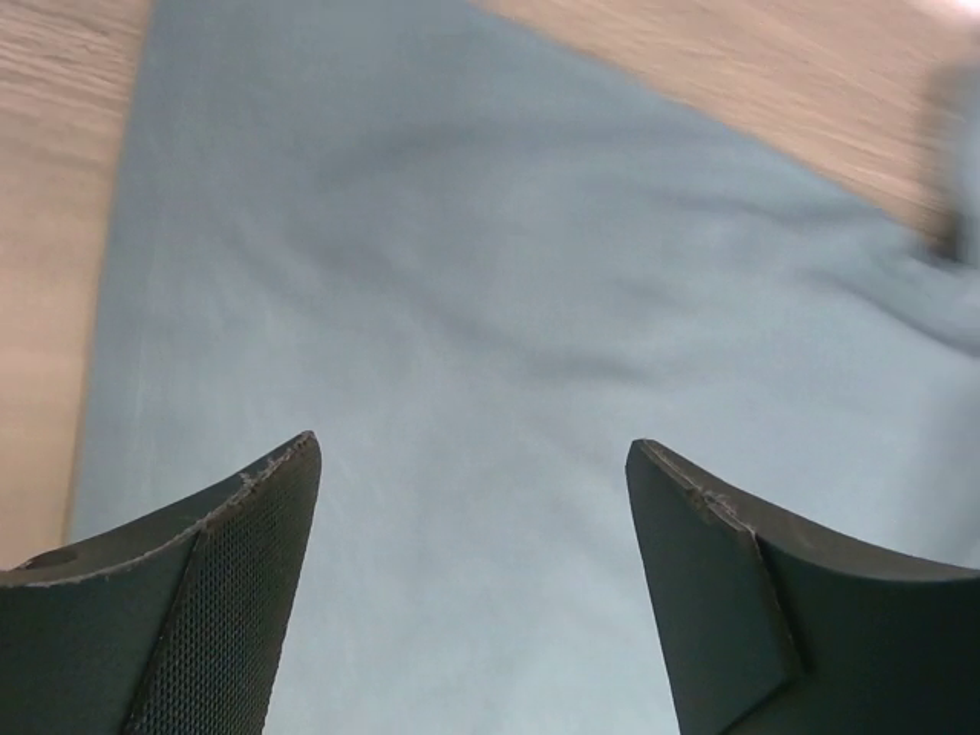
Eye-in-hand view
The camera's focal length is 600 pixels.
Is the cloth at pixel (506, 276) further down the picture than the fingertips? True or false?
False
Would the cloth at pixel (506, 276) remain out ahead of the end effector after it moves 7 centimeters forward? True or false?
True
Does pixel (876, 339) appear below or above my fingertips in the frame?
Above
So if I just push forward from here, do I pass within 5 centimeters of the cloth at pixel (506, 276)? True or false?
True
